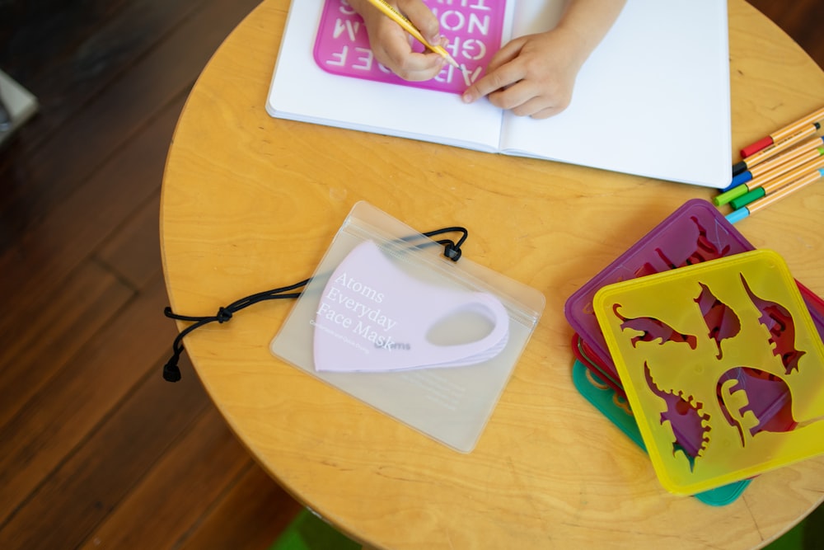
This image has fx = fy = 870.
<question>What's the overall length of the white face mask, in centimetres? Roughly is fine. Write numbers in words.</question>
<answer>thirteen centimetres</answer>
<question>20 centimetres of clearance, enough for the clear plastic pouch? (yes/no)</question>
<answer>yes</answer>
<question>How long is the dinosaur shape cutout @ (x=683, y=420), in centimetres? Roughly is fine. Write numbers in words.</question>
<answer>seven centimetres</answer>
